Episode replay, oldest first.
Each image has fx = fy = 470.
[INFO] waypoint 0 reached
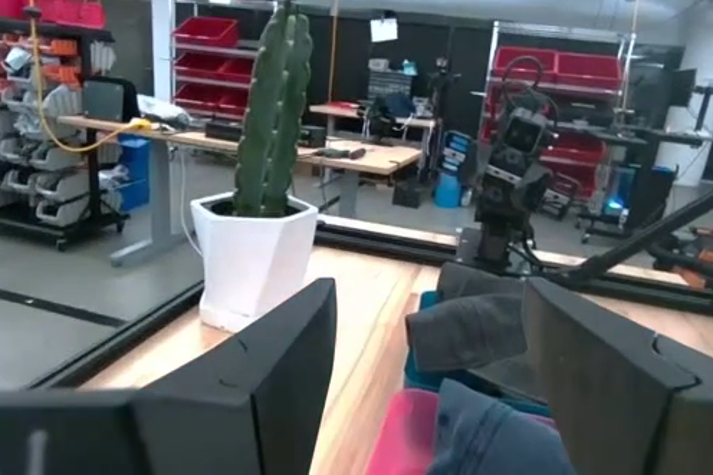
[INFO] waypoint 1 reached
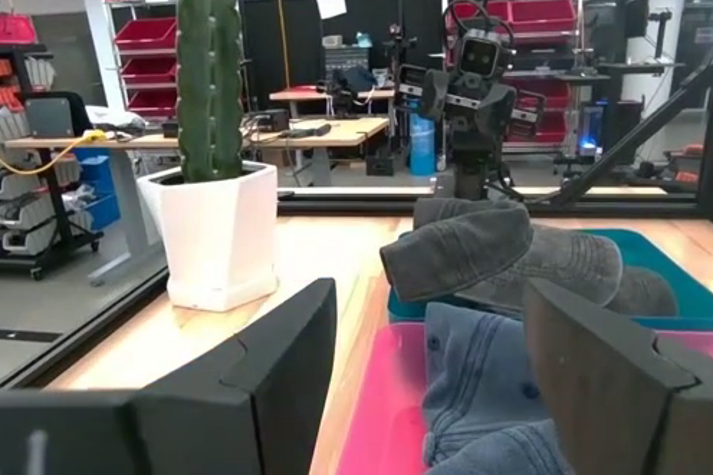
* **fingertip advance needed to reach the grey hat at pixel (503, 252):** 25.0 cm
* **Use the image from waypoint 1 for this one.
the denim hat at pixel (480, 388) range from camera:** 27.7 cm
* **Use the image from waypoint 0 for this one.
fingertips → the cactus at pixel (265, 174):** 44.0 cm
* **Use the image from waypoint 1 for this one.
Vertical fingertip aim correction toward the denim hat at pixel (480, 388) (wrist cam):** down
